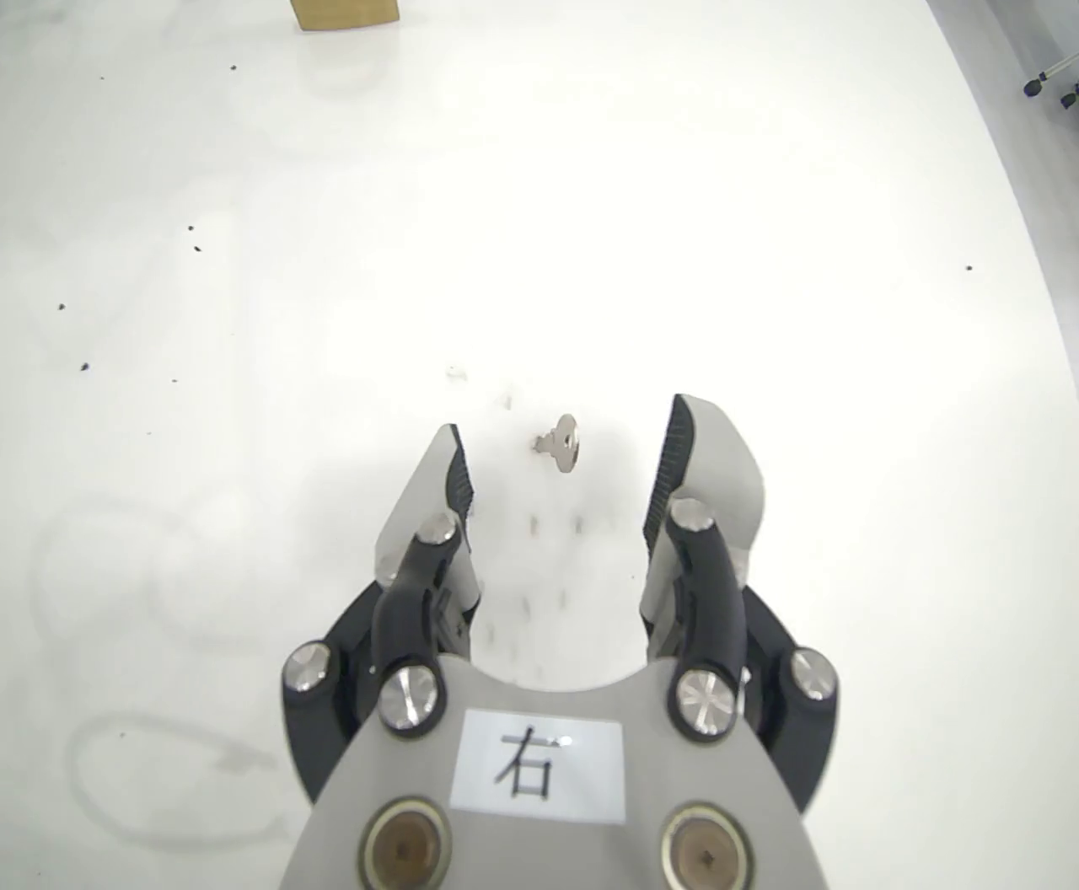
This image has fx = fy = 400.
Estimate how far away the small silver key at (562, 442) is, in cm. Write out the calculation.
Real size ≈ 1.6 cm
Edges: (551, 457), (577, 424)
Size in pixels = √((577 - 551)² + (457 - 424)²) = 42 px
Depth = focal length × real size / size in pixels = 400 × 1.6 / 42 = 15.2 cm
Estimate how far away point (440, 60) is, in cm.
17.9
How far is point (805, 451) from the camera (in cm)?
17.5
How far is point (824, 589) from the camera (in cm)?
16.8
